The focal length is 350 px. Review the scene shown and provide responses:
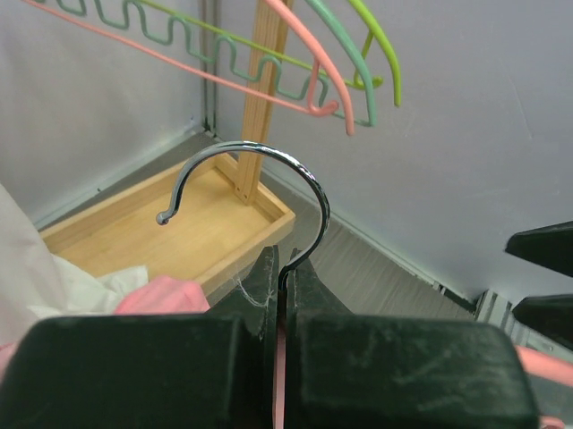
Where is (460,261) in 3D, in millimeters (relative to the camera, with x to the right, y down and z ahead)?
(341, 89, 683)

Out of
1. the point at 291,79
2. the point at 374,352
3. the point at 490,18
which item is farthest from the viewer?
the point at 291,79

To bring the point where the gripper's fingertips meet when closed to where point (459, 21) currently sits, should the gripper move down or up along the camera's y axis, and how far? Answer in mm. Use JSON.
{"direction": "up", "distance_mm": 272}

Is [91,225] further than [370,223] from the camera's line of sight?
No

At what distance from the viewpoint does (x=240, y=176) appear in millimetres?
671

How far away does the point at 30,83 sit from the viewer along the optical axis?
1.632 feet

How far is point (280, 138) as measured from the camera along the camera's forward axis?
77.4 centimetres

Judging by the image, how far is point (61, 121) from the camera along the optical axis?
1.865 feet

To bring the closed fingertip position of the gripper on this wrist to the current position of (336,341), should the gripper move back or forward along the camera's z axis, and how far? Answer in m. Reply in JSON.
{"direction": "back", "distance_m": 0.116}

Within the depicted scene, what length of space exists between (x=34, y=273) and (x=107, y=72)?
1.142 feet

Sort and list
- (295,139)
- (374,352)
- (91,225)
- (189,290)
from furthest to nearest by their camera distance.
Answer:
(295,139) → (91,225) → (189,290) → (374,352)

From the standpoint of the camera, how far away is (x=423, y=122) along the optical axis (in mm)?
563

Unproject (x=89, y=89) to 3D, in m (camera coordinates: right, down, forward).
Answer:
(-0.327, -0.209, 0.575)

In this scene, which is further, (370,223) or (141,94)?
(370,223)

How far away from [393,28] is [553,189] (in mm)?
332

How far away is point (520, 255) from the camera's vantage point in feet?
0.686

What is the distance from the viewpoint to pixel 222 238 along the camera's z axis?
2.149ft

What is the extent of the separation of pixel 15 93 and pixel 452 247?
76.3cm

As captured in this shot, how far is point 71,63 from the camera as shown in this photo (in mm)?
527

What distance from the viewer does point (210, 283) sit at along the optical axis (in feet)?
1.857

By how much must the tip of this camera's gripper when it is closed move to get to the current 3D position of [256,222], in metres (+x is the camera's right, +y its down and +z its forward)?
(-0.057, -0.005, 0.542)

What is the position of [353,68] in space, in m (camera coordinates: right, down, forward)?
(0.110, -0.244, 0.577)

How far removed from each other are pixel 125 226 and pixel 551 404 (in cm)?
79.5

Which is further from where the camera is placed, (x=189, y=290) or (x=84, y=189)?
(x=84, y=189)

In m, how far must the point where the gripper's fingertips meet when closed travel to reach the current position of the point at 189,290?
0.421

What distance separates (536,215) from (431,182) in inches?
6.55

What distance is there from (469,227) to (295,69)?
42.8 centimetres
